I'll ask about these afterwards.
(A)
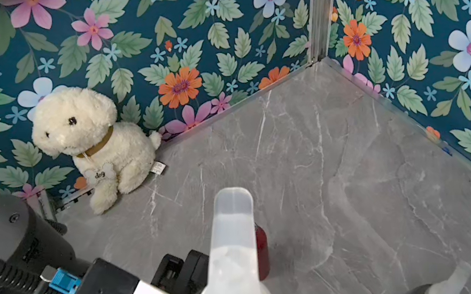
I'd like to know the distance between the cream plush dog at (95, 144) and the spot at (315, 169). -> 42.1 cm
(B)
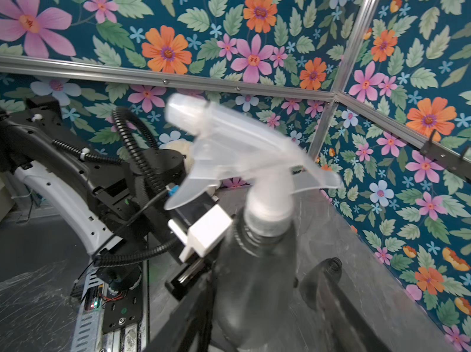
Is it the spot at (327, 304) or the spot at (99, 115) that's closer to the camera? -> The spot at (327, 304)
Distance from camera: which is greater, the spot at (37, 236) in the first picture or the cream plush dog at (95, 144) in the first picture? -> The cream plush dog at (95, 144) in the first picture
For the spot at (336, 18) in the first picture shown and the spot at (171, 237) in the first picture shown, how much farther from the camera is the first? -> 20.6 cm
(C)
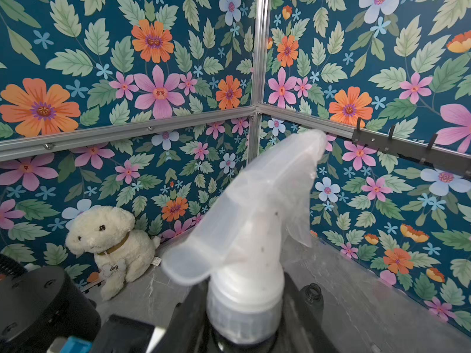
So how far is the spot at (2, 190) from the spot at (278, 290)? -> 60.7 cm
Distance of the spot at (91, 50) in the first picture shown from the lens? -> 64.6 cm
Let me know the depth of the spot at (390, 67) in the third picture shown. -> 46.5 cm
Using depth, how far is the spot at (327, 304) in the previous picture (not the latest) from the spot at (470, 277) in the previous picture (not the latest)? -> 70.6 cm
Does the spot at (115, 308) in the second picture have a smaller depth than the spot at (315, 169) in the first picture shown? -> Yes
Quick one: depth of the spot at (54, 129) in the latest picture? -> 42.5 cm
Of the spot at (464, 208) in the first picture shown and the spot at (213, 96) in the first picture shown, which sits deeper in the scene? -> The spot at (213, 96) in the first picture shown
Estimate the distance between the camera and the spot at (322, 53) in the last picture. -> 57.1 cm
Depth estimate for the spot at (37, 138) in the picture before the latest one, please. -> 31.8 cm
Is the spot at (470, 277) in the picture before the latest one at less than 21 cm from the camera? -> No
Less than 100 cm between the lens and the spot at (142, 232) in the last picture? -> Yes
